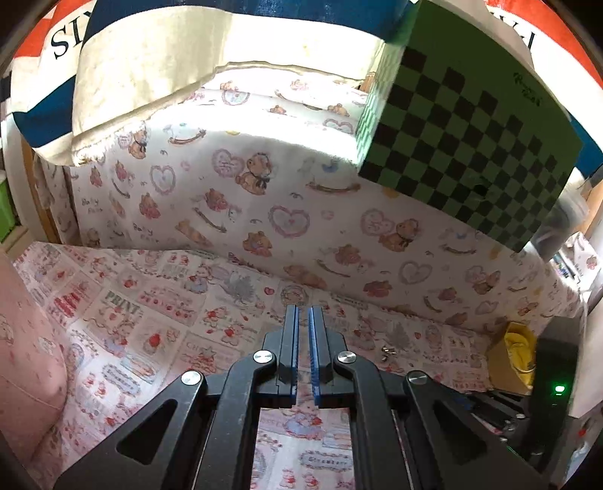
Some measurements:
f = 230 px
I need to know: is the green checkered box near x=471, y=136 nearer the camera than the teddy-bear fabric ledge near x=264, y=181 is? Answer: Yes.
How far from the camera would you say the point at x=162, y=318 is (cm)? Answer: That's 17.6 cm.
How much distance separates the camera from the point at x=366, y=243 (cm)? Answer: About 19.5 cm.
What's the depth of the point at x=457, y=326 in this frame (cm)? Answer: I'd estimate 24.6 cm.
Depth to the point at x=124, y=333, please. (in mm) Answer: Depth: 153 mm.
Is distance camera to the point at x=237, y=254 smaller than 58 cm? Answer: Yes.
